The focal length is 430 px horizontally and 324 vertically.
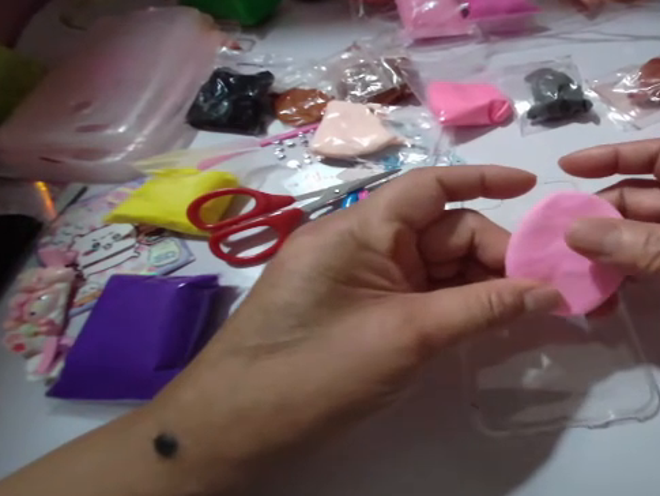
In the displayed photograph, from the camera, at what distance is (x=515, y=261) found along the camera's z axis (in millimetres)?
133

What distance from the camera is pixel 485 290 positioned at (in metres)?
0.127

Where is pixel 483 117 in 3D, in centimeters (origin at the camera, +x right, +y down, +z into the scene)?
(8.4, -10.3, 24.1)

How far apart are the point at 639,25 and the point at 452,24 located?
0.142 metres

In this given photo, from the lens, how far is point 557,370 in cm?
17.0

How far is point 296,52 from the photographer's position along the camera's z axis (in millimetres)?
349

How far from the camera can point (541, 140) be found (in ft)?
0.764

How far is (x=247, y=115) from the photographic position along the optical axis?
0.998 ft

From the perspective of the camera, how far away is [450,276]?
0.536 feet

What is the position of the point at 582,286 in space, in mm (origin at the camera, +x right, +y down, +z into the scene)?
(79, 19, 127)

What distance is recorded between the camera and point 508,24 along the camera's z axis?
28.1 cm

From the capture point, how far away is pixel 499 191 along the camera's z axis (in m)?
0.144

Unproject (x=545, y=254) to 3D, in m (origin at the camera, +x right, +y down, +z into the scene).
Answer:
(0.065, 0.004, 0.127)

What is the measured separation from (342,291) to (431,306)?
2.4cm
